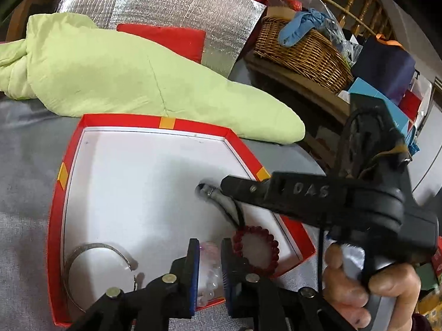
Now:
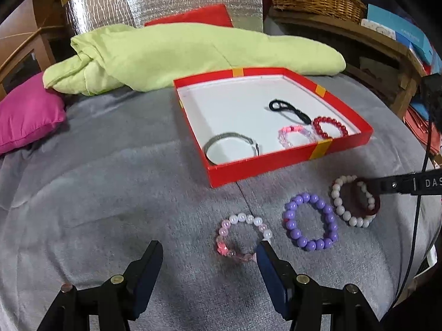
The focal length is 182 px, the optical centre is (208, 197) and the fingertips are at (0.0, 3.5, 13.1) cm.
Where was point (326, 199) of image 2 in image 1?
out of view
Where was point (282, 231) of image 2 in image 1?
out of view
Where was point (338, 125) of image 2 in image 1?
[269, 240]
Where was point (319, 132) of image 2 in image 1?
[237, 256]
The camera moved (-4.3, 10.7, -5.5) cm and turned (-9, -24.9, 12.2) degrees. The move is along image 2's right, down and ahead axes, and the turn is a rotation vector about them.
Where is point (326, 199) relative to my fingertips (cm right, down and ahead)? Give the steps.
Match in image 1: out of view, so can't triangulate
Estimated depth ≈ 16.2 cm
Right of the camera ≈ 12.4 cm
Down from the camera ≈ 0.2 cm
From the fingertips = (right, down, depth) − fingertips = (12.4, 0.2, 16.2) − (0.0, 3.5, 13.1) = (12.4, -3.3, 3.1) cm
Between the fingers? no
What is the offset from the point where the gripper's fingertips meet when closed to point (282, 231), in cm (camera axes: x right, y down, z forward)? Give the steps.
Match in image 1: out of view, so can't triangulate
Estimated depth ≈ 15.1 cm
Right of the camera ≈ 6.6 cm
Down from the camera ≈ 3.1 cm
From the fingertips = (right, down, depth) − fingertips = (6.6, 3.1, 15.1) − (0.0, 3.5, 13.1) = (6.6, -0.4, 2.0) cm
Between the fingers? no
